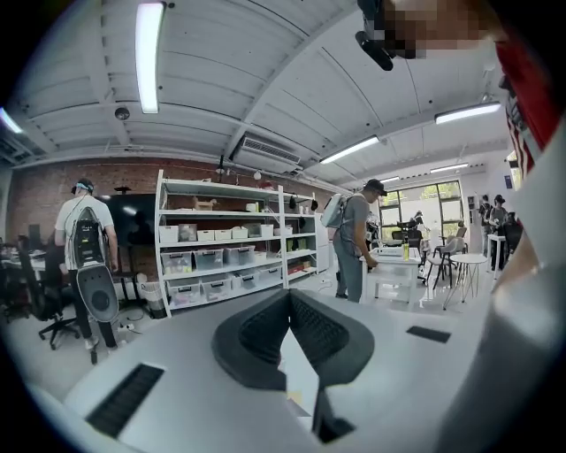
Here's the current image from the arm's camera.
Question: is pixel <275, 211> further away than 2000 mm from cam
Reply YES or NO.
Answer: YES.

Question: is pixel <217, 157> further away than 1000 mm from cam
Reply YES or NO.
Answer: YES.

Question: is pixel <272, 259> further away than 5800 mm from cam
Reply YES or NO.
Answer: NO.

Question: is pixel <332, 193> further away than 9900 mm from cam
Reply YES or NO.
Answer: NO.

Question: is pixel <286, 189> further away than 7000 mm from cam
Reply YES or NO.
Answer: NO.

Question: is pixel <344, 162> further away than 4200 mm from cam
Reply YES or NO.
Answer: NO.

